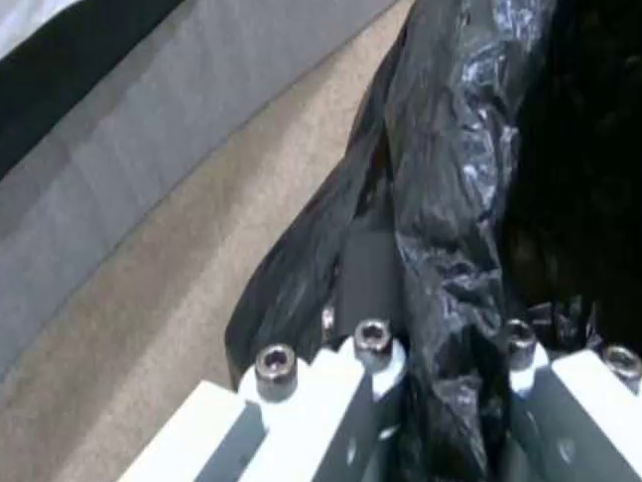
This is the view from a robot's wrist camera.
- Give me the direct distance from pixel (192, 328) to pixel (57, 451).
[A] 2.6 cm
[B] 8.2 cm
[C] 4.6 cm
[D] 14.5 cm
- D
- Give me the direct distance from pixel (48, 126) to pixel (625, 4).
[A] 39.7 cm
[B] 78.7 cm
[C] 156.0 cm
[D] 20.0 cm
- A
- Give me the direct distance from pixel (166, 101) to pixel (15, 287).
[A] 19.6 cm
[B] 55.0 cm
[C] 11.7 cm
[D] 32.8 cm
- A
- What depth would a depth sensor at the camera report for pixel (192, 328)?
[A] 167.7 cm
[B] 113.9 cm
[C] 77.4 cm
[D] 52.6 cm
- D
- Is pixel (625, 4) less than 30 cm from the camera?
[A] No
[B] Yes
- B
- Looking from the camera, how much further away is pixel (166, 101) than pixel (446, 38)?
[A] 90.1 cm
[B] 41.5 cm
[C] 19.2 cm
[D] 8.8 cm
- B
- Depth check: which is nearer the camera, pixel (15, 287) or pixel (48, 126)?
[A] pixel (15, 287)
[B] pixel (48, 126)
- B
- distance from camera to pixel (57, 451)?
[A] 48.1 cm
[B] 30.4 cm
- A
